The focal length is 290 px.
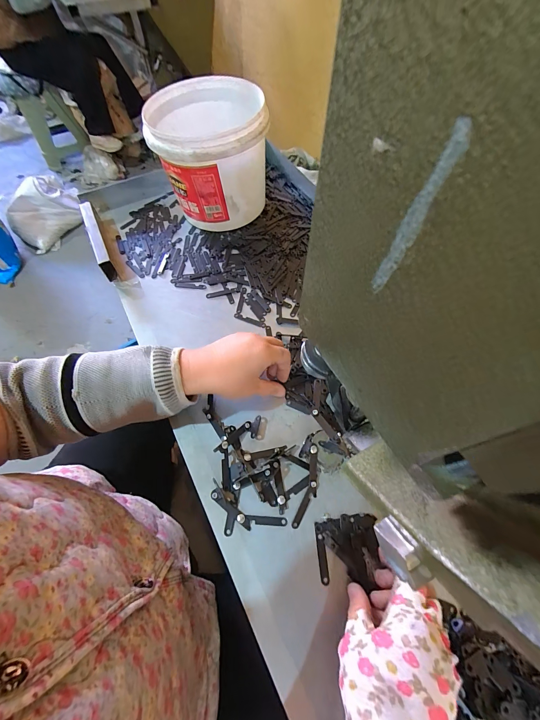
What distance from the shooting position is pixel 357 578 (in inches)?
11.03

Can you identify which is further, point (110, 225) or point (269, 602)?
point (110, 225)

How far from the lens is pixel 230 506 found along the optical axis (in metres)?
0.314

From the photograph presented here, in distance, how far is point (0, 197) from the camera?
1.903 m

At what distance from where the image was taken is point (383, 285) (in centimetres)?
7.7

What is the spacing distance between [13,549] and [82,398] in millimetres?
141

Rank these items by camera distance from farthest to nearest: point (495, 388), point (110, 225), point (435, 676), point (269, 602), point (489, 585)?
point (110, 225) → point (269, 602) → point (435, 676) → point (489, 585) → point (495, 388)

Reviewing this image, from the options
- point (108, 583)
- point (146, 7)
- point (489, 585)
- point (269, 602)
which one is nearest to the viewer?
point (489, 585)

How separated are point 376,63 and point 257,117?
457 millimetres

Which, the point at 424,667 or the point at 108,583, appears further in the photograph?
the point at 108,583

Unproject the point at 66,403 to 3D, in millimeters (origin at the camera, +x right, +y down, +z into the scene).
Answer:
(-206, 44, 292)

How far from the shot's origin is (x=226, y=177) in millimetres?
439

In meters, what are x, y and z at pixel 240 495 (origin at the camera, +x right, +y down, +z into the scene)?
(-0.033, 0.151, 0.320)

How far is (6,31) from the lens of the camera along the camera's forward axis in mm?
1337

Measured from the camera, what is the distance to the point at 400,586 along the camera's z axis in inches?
8.98

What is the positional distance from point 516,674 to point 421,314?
1.237 feet

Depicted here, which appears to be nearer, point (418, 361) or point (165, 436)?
point (418, 361)

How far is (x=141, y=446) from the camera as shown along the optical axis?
59.6 centimetres

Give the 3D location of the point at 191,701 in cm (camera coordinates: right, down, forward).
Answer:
(-6.5, 28.4, 23.9)

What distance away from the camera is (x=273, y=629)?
269mm

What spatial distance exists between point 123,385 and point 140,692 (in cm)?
23.4

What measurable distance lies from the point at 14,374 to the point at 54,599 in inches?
8.21

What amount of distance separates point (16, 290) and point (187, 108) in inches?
63.27
